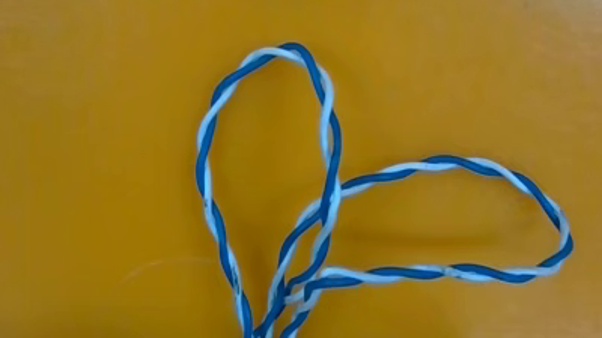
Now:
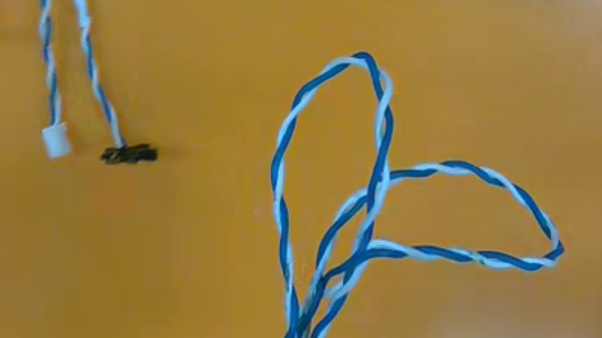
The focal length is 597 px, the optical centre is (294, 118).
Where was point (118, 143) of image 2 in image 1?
out of view
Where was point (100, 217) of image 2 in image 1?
out of view
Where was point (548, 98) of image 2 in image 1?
[585, 174]
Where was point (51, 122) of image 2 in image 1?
out of view
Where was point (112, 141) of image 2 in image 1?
out of view
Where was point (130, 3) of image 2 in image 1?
out of view
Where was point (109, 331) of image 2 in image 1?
out of view
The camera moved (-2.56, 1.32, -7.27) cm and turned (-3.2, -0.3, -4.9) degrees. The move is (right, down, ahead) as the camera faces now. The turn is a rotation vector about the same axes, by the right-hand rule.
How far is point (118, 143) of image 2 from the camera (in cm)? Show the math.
In image 1: out of view, so can't triangulate
Estimated depth: about 16.9 cm
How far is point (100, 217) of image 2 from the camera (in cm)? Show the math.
In image 1: out of view, so can't triangulate
Estimated depth: about 17.7 cm
